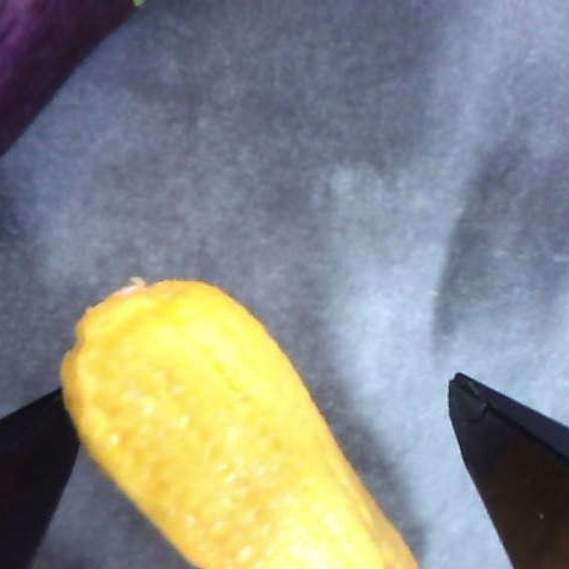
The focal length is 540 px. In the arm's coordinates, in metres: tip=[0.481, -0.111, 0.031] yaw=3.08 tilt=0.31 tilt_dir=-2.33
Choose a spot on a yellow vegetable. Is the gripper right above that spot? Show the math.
Yellow vegetable: pixel (227, 451)
Going straight down, the gripper lands at: (269, 394)
Gap right in the image: about -0.014 m
Gap up in the image: about -0.003 m
Image right, in the arm's axes = (cos(yaw), sin(yaw)) = (cos(3.08), sin(3.08)) = (-0.998, 0.062)
Image up, in the arm's axes = (-sin(yaw), cos(yaw)) = (-0.062, -0.998)
Move = gap right * image right + gap up * image up = -0.014 * (-0.998, 0.062) + (-0.003) * (-0.062, -0.998) = (0.014, 0.002) m
New position = tip + move = (0.481, -0.111) + (0.014, 0.002) = (0.495, -0.109) m
Length of the move = sqrt(0.014^2 + 0.002^2) = 0.014 m
Lined up (within 0.02 m)? 0.014 < 0.02, so yes
